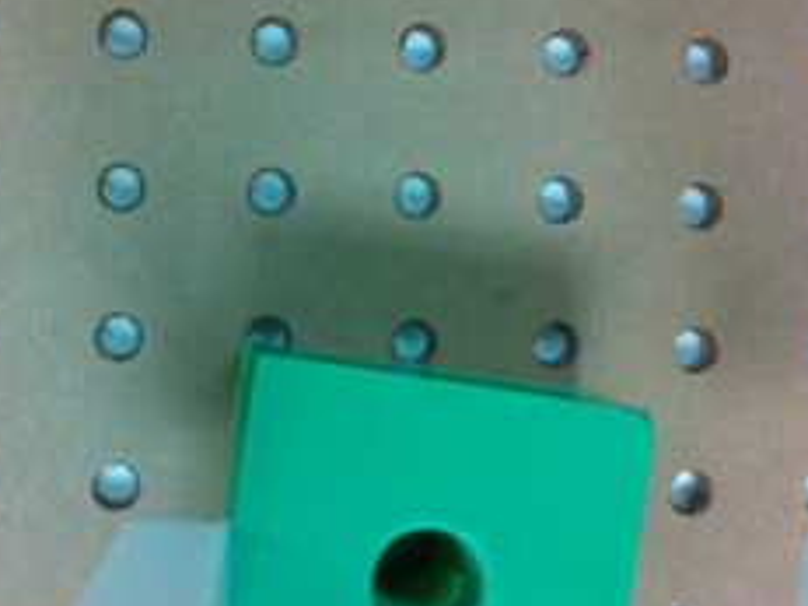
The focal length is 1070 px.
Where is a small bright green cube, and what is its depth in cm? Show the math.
Position in the image: (438, 523)
Edges: (231, 521), (631, 569)
Apparent size = √((631 − 231)² + (569 − 521)²) = 403 px
True size ≈ 6.0 cm
Depth = focal length × true size / apparent size = 1070 × 6.0 / 403 = 15.9 cm
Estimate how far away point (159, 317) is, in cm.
18.1
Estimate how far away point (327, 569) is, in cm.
15.4
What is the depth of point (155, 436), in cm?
18.2
